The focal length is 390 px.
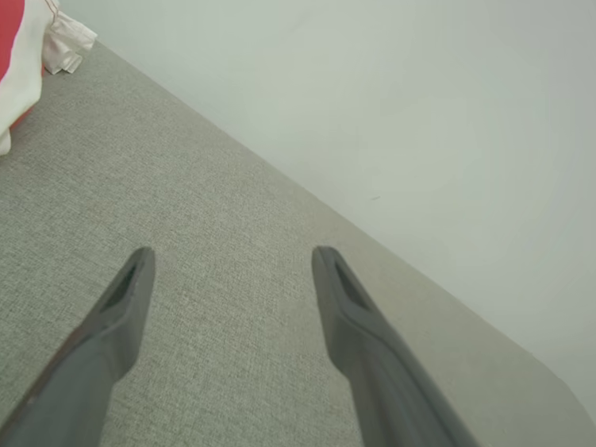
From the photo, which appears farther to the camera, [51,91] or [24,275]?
[51,91]

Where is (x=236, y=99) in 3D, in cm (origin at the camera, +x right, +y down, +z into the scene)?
(-9.1, -18.6, 57.9)

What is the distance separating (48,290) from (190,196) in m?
0.135

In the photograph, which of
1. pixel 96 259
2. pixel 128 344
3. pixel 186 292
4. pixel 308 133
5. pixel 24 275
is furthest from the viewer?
pixel 308 133

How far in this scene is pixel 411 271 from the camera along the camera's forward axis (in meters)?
0.516

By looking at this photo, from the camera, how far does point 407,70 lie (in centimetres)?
57.1

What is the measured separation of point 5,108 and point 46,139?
6.8 centimetres

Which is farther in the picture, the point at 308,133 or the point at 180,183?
the point at 308,133

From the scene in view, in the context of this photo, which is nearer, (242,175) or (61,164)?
(61,164)

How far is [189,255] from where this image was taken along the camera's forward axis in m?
0.240

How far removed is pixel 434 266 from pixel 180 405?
2.091 feet

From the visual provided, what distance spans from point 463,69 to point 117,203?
1.708ft

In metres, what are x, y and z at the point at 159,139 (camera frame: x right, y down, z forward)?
(-0.116, -0.072, 0.316)

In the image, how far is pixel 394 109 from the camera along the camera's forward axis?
597 mm

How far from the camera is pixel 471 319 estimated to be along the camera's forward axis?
543mm

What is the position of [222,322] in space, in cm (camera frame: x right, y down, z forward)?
(-4.4, 5.9, 22.2)

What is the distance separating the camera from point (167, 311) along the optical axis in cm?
20.2

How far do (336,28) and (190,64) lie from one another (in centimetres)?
20.7

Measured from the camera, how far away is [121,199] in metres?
0.233

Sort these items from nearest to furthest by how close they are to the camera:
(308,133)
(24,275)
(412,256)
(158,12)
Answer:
1. (24,275)
2. (158,12)
3. (308,133)
4. (412,256)

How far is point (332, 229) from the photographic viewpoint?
430 mm

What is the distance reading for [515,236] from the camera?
2.322 ft

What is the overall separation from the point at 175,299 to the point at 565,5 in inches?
24.13
